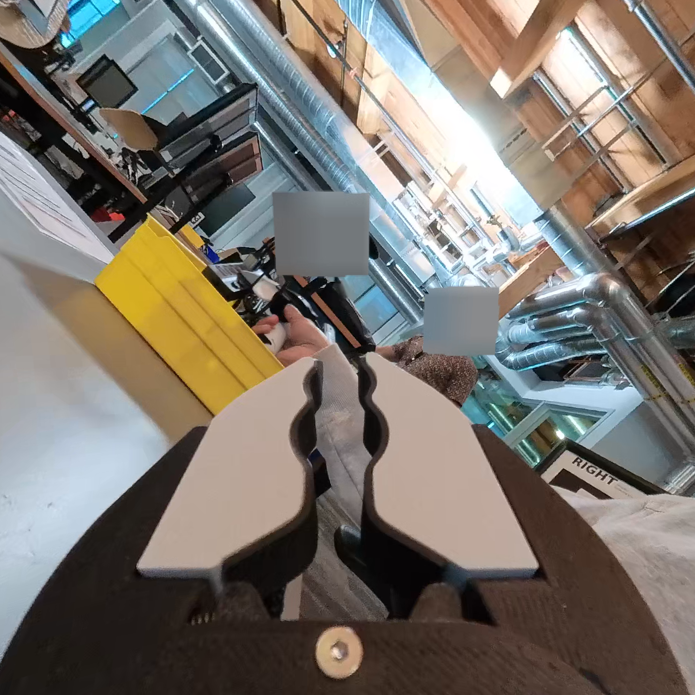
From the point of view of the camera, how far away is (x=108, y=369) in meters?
0.33

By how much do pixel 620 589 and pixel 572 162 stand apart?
153.44 inches

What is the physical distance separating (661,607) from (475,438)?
10.64 inches

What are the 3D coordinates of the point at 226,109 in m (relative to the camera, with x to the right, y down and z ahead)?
(-0.325, -0.616, 1.115)

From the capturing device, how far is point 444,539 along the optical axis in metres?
0.07

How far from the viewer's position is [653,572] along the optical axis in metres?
0.26

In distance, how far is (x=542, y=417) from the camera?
4.04 metres

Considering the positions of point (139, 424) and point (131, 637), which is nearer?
point (131, 637)

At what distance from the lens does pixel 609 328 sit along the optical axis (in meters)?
2.67

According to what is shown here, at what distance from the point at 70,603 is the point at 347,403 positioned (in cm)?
46.6

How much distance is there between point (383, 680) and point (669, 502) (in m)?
0.41

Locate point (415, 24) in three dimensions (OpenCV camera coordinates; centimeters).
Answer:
(41.7, -193.6, 263.3)

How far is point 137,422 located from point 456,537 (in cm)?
29.6

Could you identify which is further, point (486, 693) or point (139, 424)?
point (139, 424)

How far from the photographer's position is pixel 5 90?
205.5 cm

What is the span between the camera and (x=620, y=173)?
3.04 meters

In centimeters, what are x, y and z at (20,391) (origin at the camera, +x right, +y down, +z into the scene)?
(-18.3, 2.7, 21.5)

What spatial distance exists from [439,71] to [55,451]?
121.58 inches

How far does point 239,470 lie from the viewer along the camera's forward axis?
0.08 m

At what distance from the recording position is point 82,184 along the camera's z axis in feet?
9.28
